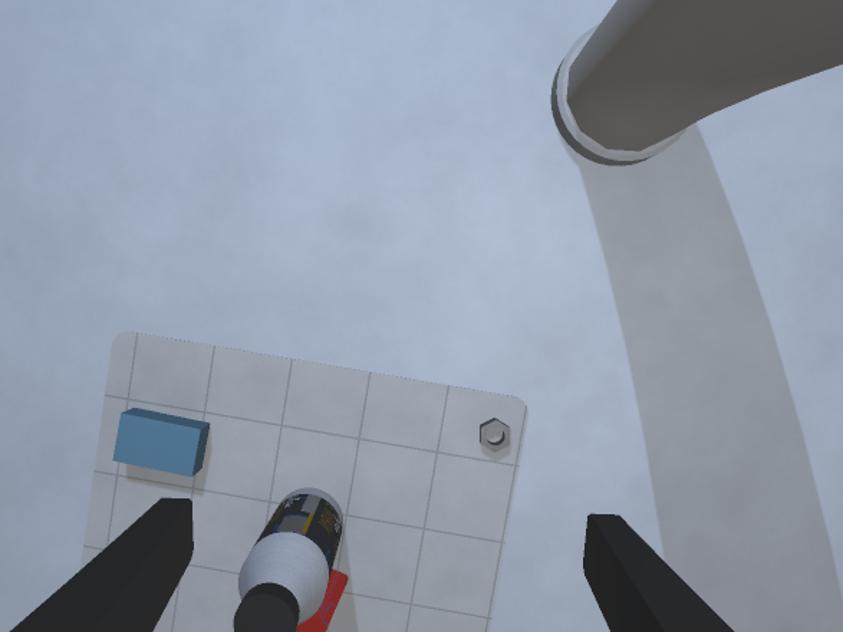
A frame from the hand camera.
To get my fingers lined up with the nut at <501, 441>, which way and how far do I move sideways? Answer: right by 7.2 cm
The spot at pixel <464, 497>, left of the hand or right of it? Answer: right
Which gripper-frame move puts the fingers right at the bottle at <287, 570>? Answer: left by 5.5 cm, down by 12.6 cm and forward by 19.1 cm
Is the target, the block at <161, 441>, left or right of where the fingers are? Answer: left
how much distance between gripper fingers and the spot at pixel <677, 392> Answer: around 37.9 cm
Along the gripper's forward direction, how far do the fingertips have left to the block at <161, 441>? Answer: around 29.7 cm
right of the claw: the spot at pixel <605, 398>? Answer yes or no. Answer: yes
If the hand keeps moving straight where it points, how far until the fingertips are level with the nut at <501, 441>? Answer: around 30.9 cm
